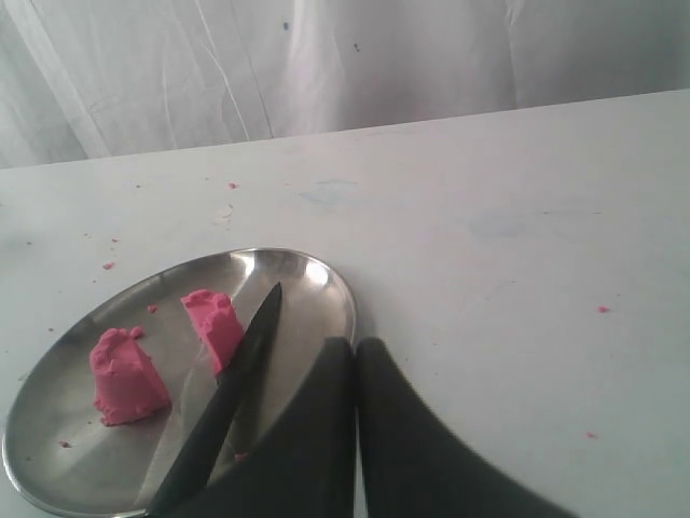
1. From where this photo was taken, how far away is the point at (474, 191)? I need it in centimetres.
53.5 cm.
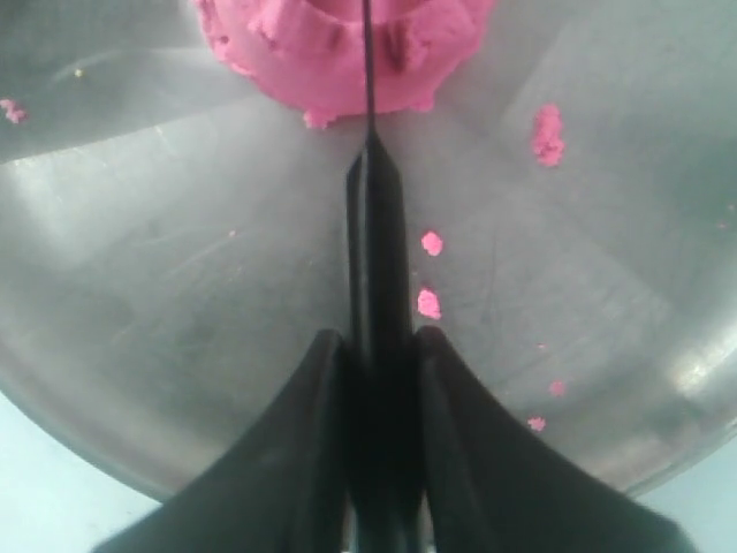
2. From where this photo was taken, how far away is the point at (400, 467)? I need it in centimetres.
10.4 cm.
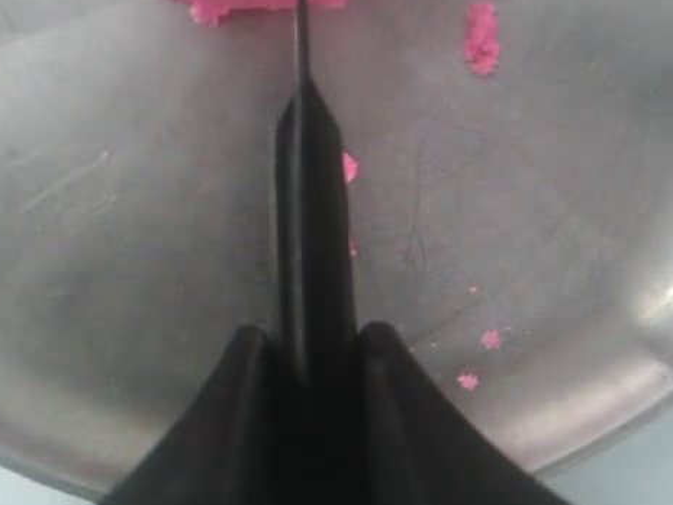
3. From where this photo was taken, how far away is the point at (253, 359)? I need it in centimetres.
10.7 cm.
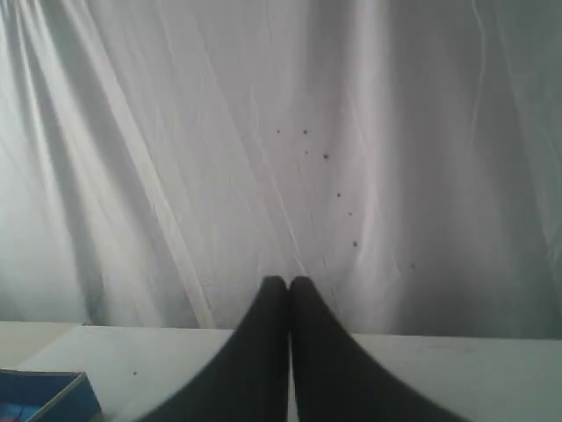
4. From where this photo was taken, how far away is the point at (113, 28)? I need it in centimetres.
76.1 cm.
